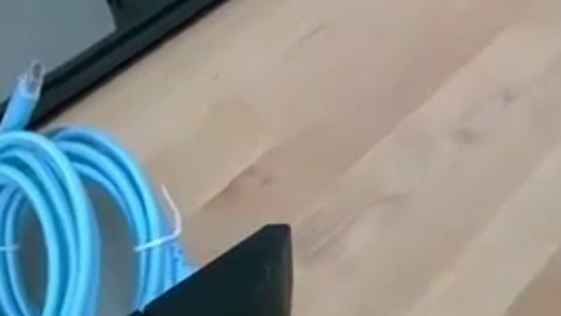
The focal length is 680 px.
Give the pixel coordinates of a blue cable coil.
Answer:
(30, 247)

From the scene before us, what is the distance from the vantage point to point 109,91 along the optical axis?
48.6 cm

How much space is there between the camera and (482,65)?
0.51 metres

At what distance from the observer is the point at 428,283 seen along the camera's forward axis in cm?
43.9

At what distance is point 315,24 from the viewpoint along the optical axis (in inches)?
20.37

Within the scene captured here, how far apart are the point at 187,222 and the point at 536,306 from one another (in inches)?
9.27

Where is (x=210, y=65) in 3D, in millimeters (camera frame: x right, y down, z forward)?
(-49, -67, 498)

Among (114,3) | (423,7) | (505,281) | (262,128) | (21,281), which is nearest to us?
(21,281)

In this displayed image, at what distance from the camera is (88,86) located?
0.48 metres

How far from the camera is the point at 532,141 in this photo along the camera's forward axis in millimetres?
484

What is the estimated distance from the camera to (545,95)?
501mm

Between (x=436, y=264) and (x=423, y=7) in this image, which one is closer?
(x=436, y=264)

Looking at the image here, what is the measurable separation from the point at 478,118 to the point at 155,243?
269 mm

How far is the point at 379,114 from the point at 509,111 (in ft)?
0.33

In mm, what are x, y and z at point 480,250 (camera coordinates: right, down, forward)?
(136, 62, 449)

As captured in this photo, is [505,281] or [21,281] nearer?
[21,281]

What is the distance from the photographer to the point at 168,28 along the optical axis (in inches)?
19.65

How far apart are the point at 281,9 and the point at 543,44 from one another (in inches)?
8.30
